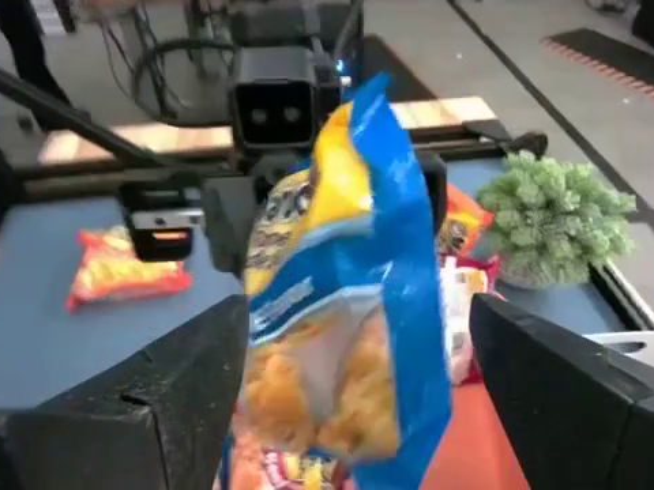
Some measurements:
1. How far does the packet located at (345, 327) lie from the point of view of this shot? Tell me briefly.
Looks like 11.0 cm.
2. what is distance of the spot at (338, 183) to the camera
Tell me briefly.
About 10.8 cm from the camera.
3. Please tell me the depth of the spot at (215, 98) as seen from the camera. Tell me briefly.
Approximately 215.8 cm.
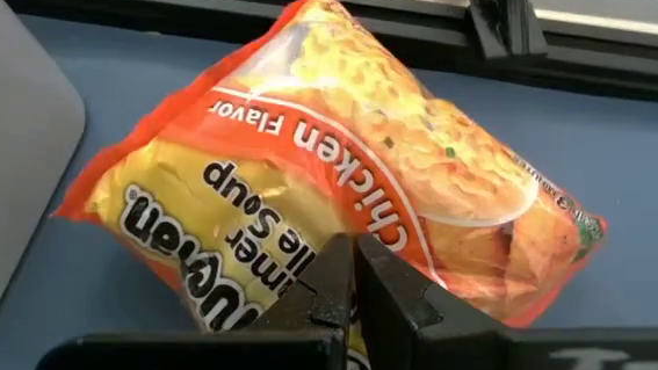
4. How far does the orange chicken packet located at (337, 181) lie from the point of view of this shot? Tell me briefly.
Looks like 9.9 cm.
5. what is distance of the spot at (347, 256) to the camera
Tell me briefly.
About 8.9 cm from the camera.
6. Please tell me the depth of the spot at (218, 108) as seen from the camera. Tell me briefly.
Approximately 10.3 cm.
